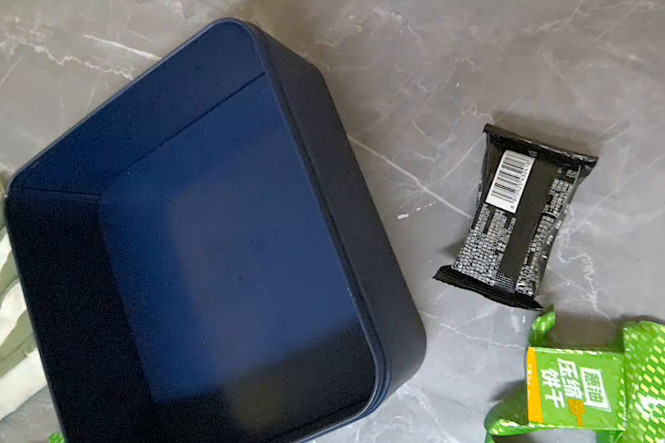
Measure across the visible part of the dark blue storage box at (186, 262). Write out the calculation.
True span ≈ 20.0 cm
Edges: (33, 325), (368, 189)
Span in pixels = √((368 − 33)² + (325 − 189)²) = 362 px
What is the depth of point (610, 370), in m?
0.20
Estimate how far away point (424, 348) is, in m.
0.24
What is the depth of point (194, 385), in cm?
29.0
